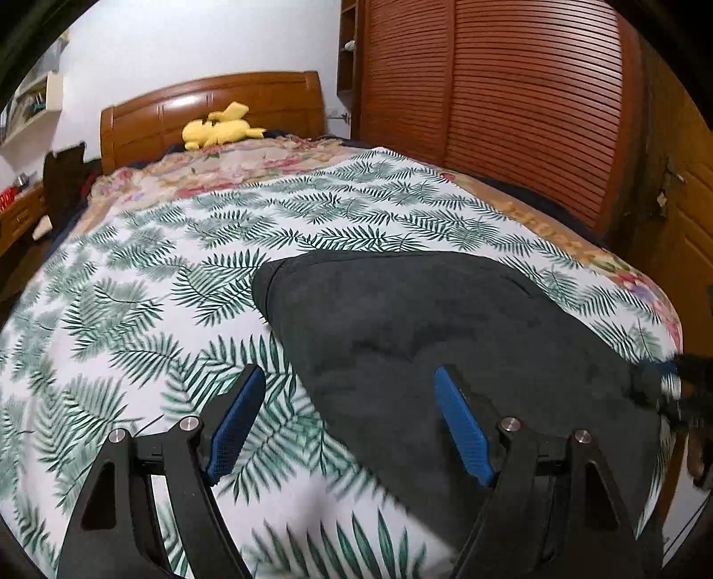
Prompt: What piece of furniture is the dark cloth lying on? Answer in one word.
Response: Bed

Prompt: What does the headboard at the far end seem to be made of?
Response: It seems to be made of polished brown wood.

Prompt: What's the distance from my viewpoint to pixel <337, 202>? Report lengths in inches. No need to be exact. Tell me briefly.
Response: About 23 inches from the camera.

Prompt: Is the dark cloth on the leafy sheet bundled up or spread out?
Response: It is spread out mostly flat.

